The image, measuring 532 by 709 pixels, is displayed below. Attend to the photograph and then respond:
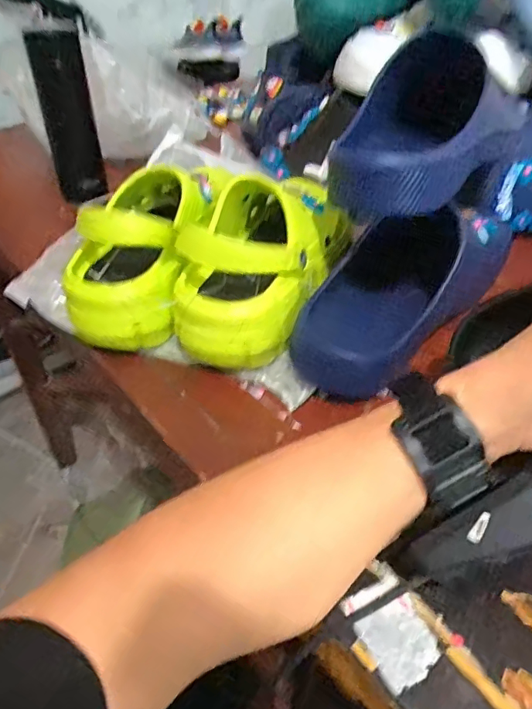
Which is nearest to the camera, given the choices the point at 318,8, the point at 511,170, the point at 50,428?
the point at 511,170

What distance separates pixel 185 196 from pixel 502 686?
1.355 ft

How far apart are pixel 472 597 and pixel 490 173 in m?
0.43

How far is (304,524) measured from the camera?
261 mm

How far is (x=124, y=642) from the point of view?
25.3 cm

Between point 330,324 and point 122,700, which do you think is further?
point 330,324

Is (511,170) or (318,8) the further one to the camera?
(318,8)

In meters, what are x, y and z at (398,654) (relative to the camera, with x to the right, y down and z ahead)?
(0.068, 0.154, 0.264)

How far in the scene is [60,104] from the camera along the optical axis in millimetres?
649

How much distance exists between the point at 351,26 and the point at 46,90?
39.4 cm

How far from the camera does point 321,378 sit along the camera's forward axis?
41.7 cm

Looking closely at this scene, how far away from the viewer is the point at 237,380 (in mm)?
433

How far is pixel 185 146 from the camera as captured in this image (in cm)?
60.9

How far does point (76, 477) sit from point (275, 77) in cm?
111.5

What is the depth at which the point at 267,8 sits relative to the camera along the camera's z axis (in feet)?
6.11

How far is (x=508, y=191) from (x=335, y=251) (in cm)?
22.7

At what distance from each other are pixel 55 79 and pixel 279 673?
0.74 meters

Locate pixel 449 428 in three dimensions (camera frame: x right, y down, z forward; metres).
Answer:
(0.091, 0.037, 0.256)

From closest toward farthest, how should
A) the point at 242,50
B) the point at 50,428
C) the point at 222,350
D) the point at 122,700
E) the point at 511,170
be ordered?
1. the point at 122,700
2. the point at 222,350
3. the point at 511,170
4. the point at 50,428
5. the point at 242,50

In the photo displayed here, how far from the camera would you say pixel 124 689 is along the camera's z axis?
25.8 cm

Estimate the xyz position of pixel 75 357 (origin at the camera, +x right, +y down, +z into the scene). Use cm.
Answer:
(-47.6, 0.7, 128.9)

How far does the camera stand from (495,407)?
253 mm

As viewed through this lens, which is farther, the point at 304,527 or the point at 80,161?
the point at 80,161
